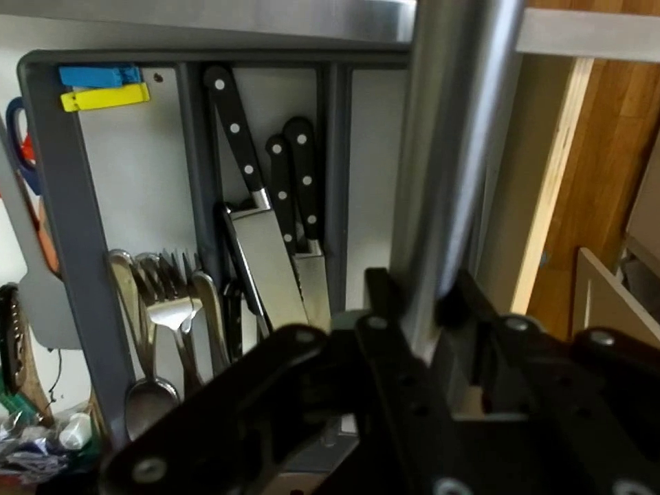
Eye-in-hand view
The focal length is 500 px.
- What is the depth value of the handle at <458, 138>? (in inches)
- roughly 4.8 inches
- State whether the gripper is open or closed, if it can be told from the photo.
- It isn't clear from this photo whether the gripper is open or closed.
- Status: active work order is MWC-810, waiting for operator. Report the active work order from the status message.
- The active work order is MWC-810.
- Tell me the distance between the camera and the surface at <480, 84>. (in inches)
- roughly 4.5 inches
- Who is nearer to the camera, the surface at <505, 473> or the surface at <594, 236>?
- the surface at <505, 473>
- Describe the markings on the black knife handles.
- Round silver rivets
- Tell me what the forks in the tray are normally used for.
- They are normally used for picking up and eating food.
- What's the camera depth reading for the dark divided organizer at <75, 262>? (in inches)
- roughly 16.9 inches
